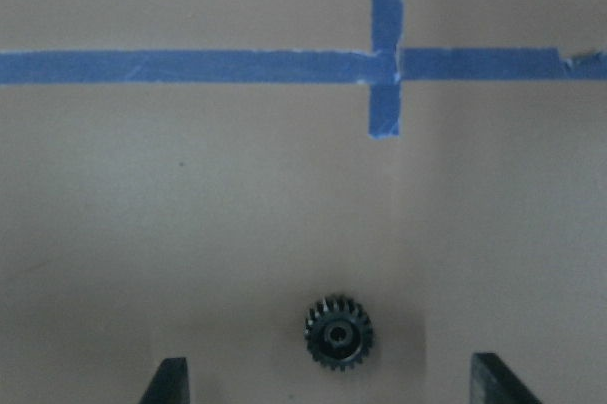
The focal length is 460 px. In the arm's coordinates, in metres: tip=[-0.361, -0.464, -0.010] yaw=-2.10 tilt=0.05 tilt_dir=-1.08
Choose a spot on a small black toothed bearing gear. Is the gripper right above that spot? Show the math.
Small black toothed bearing gear: pixel (339, 332)
Spot straight below the gripper: (325, 366)
Error right in the picture: about 0.003 m
Error up in the picture: about 0.016 m
Picture right, in the arm's axes = (cos(yaw), sin(yaw)) = (cos(-2.10), sin(-2.10)) = (-0.505, -0.863)
Picture up, in the arm's axes = (-sin(yaw), cos(yaw)) = (0.863, -0.505)
Move = error right * picture right + error up * picture up = 0.003 * (-0.505, -0.863) + 0.016 * (0.863, -0.505) = (0.012, -0.011) m
Target = tip + move = (-0.361, -0.464) + (0.012, -0.011) = (-0.349, -0.475) m
Distance to move = sqrt(0.012^2 + (-0.011)^2) = 0.016 m
Lined up (within 0.02 m)? 0.016 < 0.02, so yes
